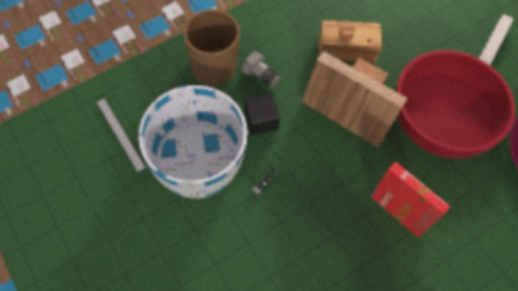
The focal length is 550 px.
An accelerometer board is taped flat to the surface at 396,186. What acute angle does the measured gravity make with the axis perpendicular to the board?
About 89°
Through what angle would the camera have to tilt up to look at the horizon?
About 66°
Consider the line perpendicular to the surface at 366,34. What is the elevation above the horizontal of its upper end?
About 89°
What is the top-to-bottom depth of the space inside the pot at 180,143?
About 3 in
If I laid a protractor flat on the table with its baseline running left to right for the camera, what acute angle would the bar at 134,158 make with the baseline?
About 56°
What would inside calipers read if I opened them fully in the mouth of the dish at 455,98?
About 5 in
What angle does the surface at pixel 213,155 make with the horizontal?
About 0°
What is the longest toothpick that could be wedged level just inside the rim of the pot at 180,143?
About 5 in
